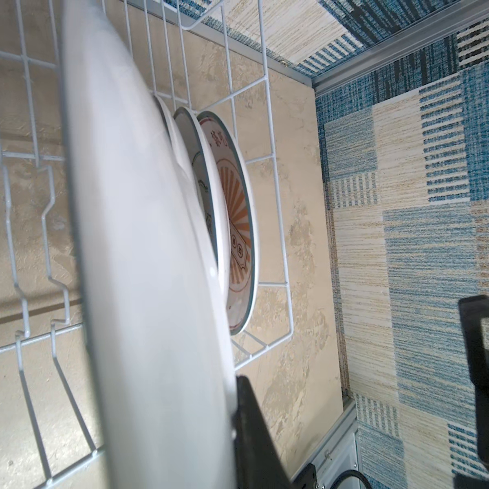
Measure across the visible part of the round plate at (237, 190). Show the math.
Real span: about 14.0 cm
Edge pixels: (219, 119), (249, 318)
Span in pixels = sqrt((249 - 219)^2 + (318 - 119)^2) = 201 px
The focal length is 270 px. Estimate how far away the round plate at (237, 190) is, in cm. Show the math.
Distance = focal length * real span / span in pixels = 270 * 14.0 / 201 = 18.8 cm
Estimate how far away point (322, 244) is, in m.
0.610
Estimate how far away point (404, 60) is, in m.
0.540
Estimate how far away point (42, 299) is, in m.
0.257
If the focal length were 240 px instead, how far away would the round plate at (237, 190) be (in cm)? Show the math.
Distance = focal length * real span / span in pixels = 240 * 14.0 / 201 = 16.7 cm
